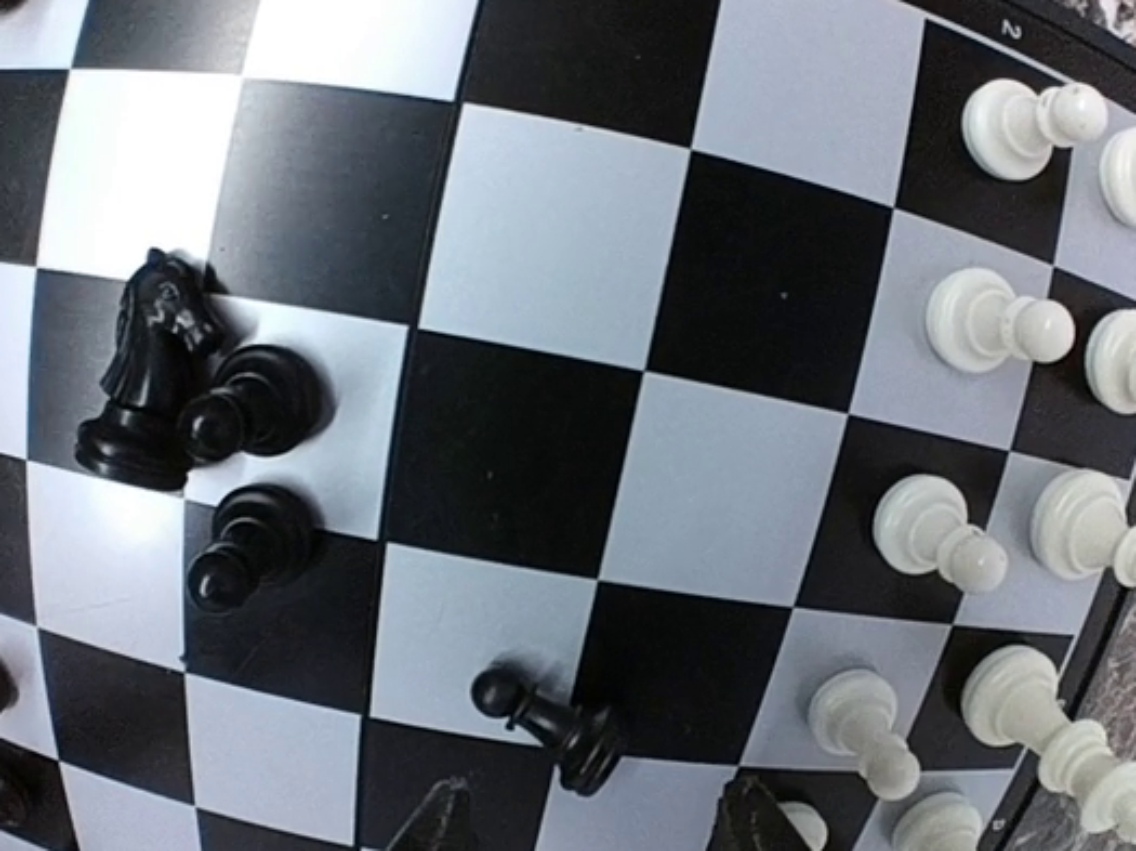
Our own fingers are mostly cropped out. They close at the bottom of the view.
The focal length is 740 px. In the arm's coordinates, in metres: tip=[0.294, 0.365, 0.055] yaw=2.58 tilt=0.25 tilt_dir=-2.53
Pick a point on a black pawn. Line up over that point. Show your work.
Black pawn: at (583, 739)
Where the gripper would land: (590, 770)
Gap right in the image ≈ -0.001 m
Gap up in the image ≈ 0.004 m
Image right, in the arm's axes = (cos(yaw), sin(yaw)) = (cos(2.58), sin(2.58)) = (-0.846, 0.533)
Image up, in the arm's axes = (-sin(yaw), cos(yaw)) = (-0.533, -0.846)
Move = gap right * image right + gap up * image up = -0.001 * (-0.846, 0.533) + 0.004 * (-0.533, -0.846) = (-0.001, -0.004) m
New position = tip + move = (0.294, 0.365) + (-0.001, -0.004) = (0.293, 0.361) m
Distance to move = sqrt((-0.001)^2 + (-0.004)^2) = 0.004 m
Already lined up (within 0.02 m)? 0.004 < 0.02, so yes
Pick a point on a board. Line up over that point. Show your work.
Board: at (602, 204)
Where the gripper would land: (590, 770)
Gap right in the image ≈ 0.003 m
Gap up in the image ≈ 0.081 m
Image right, in the arm's axes = (cos(yaw), sin(yaw)) = (cos(2.58), sin(2.58)) = (-0.846, 0.533)
Image up, in the arm's axes = (-sin(yaw), cos(yaw)) = (-0.533, -0.846)
Move = gap right * image right + gap up * image up = 0.003 * (-0.846, 0.533) + 0.081 * (-0.533, -0.846) = (-0.046, -0.067) m
New position = tip + move = (0.294, 0.365) + (-0.046, -0.067) = (0.248, 0.298) m
Distance to move = sqrt((-0.046)^2 + (-0.067)^2) = 0.081 m
Already lined up (within 0.02 m)? 0.081 >= 0.02, so no
